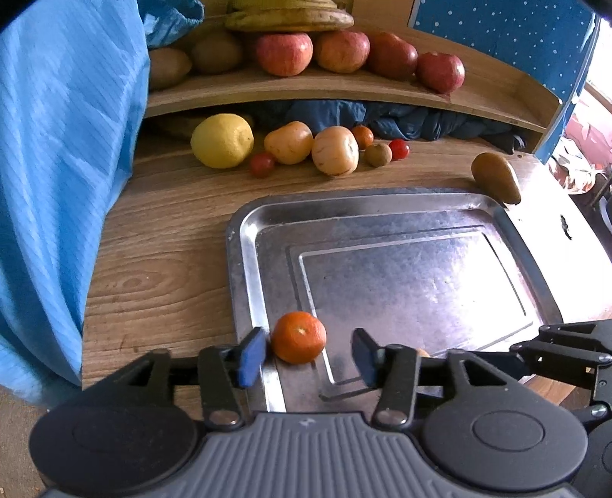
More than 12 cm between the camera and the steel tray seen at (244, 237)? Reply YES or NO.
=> YES.
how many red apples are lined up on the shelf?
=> four apples
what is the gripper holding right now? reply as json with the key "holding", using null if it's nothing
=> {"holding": null}
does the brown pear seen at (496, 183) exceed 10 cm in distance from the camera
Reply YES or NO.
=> YES.
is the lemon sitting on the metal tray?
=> no, it's on the wooden table
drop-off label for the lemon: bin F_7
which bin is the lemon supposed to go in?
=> the lemon should go in bin F_7.
